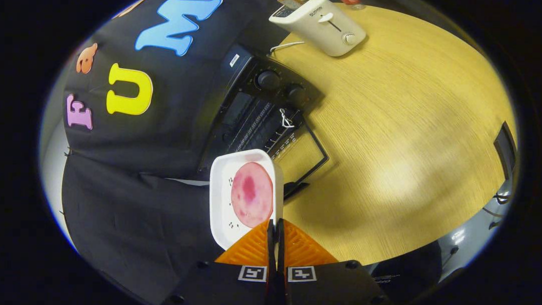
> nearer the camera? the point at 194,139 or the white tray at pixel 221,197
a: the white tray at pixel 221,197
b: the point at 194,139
a: the white tray at pixel 221,197
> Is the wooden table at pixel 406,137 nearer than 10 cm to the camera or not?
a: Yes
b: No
b: No
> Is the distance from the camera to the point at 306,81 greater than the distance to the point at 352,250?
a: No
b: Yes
b: Yes
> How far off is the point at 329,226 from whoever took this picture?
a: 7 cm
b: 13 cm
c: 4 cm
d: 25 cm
d: 25 cm
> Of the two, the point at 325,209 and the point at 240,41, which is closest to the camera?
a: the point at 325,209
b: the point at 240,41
a: the point at 325,209
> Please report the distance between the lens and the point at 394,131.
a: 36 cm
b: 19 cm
b: 19 cm
